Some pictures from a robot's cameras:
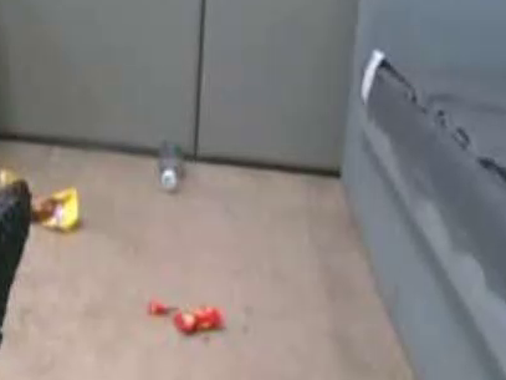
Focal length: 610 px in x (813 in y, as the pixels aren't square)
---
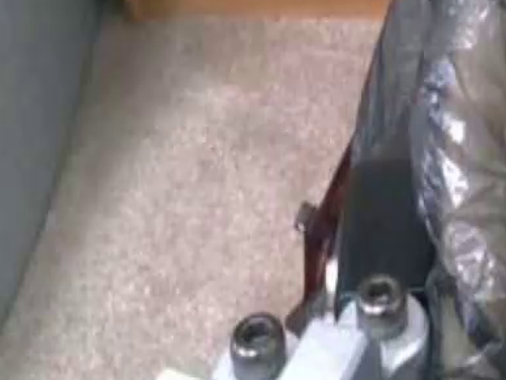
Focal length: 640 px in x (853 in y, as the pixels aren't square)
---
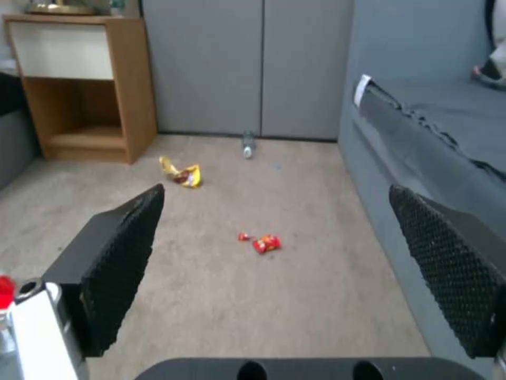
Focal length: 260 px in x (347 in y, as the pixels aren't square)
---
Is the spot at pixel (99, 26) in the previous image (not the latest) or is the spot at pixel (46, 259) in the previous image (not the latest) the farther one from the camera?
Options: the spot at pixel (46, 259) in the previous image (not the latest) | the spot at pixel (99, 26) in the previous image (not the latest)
the spot at pixel (99, 26) in the previous image (not the latest)
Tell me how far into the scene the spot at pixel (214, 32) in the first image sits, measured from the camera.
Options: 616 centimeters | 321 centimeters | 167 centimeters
167 centimeters
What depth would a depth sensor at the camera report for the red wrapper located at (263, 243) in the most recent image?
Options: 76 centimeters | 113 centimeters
76 centimeters
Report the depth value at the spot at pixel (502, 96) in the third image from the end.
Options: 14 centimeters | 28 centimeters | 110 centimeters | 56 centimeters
110 centimeters
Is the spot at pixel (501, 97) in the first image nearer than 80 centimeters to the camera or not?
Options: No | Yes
No
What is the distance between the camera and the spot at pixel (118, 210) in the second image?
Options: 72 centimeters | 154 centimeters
72 centimeters
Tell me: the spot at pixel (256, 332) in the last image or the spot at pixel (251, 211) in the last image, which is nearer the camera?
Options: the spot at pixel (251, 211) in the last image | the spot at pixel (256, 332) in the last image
the spot at pixel (256, 332) in the last image
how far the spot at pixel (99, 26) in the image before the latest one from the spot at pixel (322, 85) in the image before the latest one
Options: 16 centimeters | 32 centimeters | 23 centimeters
32 centimeters
